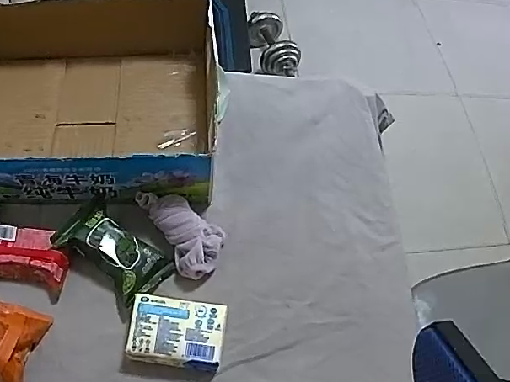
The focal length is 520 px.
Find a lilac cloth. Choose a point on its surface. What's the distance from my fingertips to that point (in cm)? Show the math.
Where the fingertips would meet: pixel (205, 314), depth ≈ 12.9 cm
Lilac cloth: pixel (191, 235), depth ≈ 66.4 cm
Forward = object depth - fingertip depth = 66.4 - 12.9 = 53.5 cm
Right of the fingertips ≈ -1.3 cm
Down from the fingertips ≈ 4.5 cm
Straight-line distance = √(forward² + right² + down²) = √(53.5² + (-1.3)² + 4.5²) = 53.7 cm
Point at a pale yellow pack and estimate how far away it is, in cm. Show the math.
Position in the image: (176, 330)
Edge pixels: (129, 326), (224, 339)
Span in the image = √((224 - 129)² + (339 - 326)²) = 96 px
Real span ≈ 11.5 cm
Depth = focal length × real span / span in the image = 520 × 11.5 / 96 = 62.3 cm
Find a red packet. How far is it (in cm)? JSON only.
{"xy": [22, 262], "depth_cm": 64.9}
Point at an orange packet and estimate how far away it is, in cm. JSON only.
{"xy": [13, 334], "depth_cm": 58.9}
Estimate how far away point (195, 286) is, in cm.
64.6
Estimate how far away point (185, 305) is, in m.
0.623
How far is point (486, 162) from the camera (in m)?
1.678
